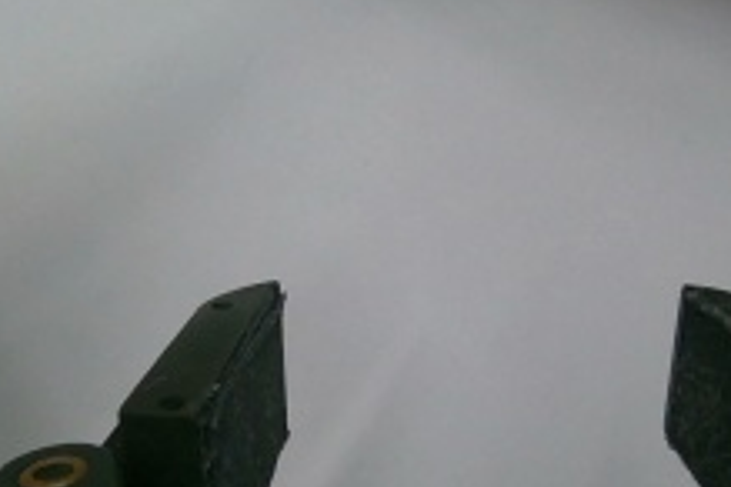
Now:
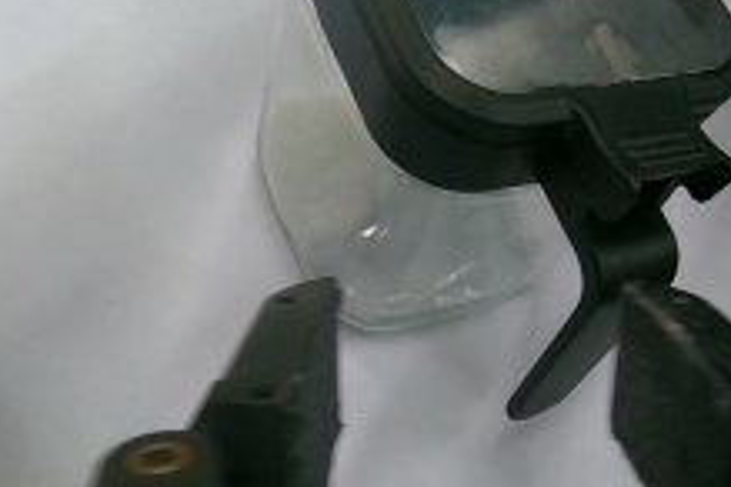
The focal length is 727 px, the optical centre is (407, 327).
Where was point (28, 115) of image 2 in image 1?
[31, 92]
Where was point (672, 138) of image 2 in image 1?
moved
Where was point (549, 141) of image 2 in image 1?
moved
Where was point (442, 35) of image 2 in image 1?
moved
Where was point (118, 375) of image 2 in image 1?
[117, 332]
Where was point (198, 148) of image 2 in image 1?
[193, 119]
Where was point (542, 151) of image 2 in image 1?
moved
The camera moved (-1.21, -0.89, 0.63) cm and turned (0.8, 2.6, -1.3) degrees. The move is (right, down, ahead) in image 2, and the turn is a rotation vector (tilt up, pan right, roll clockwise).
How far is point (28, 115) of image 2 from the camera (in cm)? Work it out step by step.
Match in image 1: (31, 92)
Lens distortion: small
With the camera's turn undone = (31, 92) rotated by (-0.8, -2.6, 1.3) degrees = (-5, 88)
Disparity in x = -5 − 28 = -33 px
Pixels from centre = -5 − 407 = -412 px
Depth = (focal length × move right − pixels from centre × move ahead) ÷ disparity = (727 × (-1.21) − (-412) × 0.63) ÷ (-33) = (-879.67 − (-259.56)) ÷ (-33) = -620.11 ÷ (-33) = 18.8 cm
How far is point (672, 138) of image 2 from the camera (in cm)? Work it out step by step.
Match in image 1: it moved, so can't triangulate
Depth ≈ 12.7 cm
